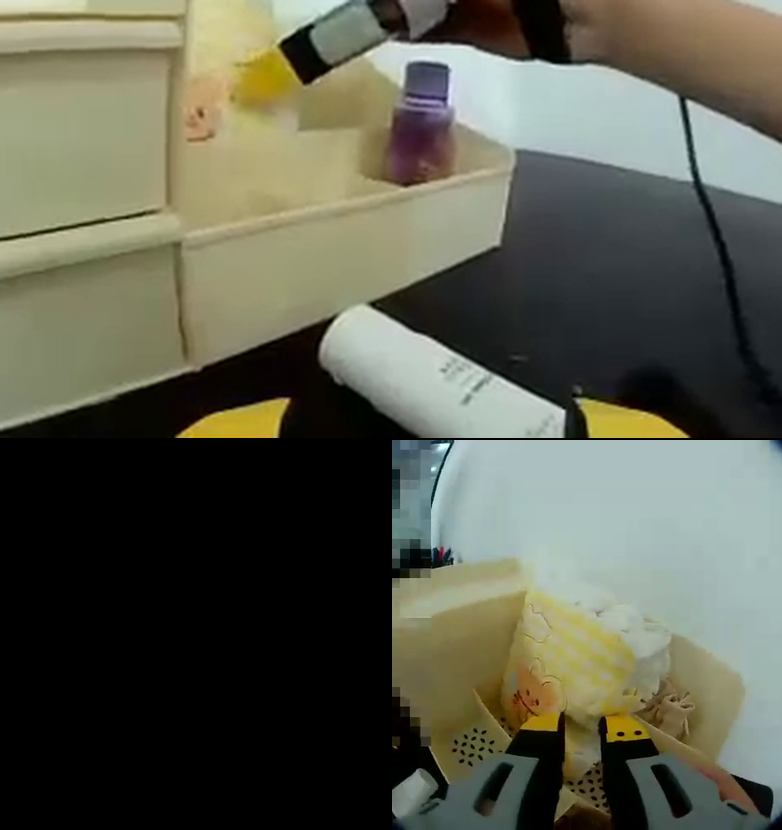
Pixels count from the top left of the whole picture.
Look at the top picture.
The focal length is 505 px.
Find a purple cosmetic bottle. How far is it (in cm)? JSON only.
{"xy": [425, 127], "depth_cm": 28.8}
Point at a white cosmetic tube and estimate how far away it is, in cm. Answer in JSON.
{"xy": [447, 400], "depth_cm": 13.6}
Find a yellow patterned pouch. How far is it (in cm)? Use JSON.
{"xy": [222, 63], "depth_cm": 27.0}
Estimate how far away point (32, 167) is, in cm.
10.6
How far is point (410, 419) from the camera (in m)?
0.139
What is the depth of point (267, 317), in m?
0.186
